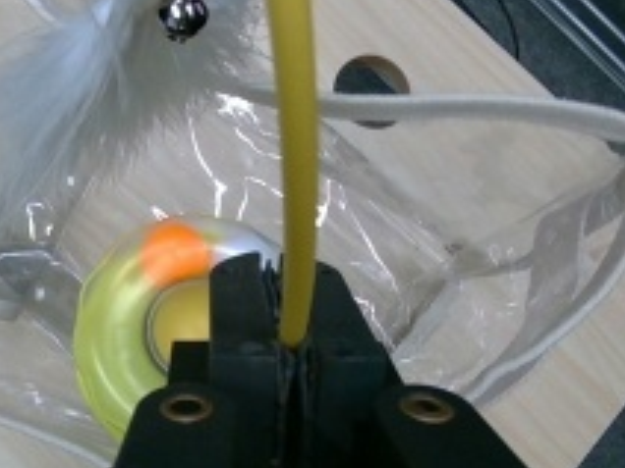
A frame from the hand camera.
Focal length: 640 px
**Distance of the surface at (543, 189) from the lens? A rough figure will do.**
44 centimetres

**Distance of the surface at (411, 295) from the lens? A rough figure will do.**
40 centimetres

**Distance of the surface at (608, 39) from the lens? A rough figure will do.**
123 centimetres

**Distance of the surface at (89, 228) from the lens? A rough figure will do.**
36 centimetres

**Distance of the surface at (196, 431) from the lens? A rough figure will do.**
7 centimetres

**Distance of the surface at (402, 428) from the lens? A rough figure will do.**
7 centimetres

